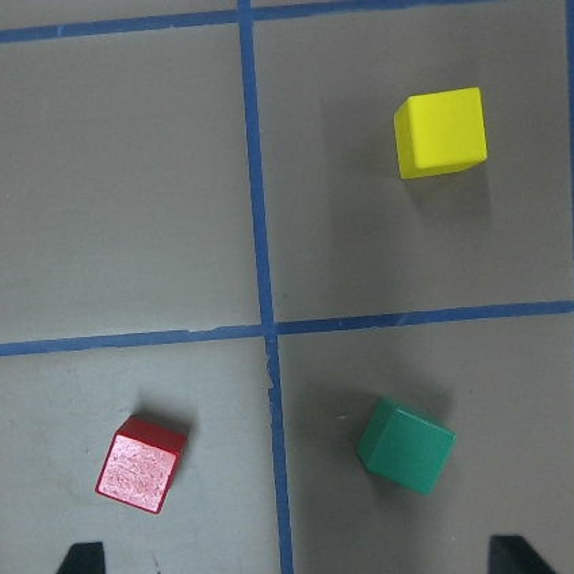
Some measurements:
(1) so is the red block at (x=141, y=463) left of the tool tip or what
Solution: yes
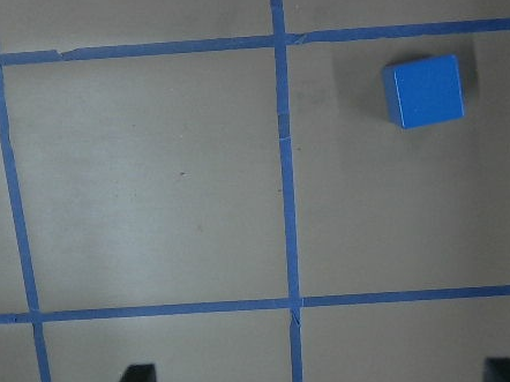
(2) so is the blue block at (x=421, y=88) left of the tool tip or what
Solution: no
